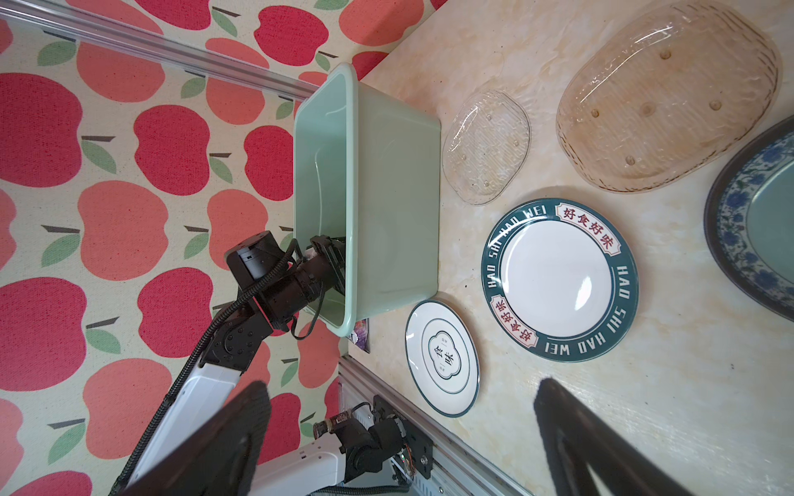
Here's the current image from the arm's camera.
<question>Up or down from the gripper's aim in the wrist cam: how far to the mint-green bin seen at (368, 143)?</question>
<answer>Shift 22 millimetres up to line up.</answer>
<question>What's the distance between the gripper's fingertips and the lettered plate seen at (560, 288)?</question>
<answer>The fingertips are 310 millimetres from the lettered plate seen at (560, 288).</answer>
<question>Sideways distance, fingertips to the mint-green bin?</question>
<answer>Roughly 42 millimetres left for the mint-green bin.</answer>
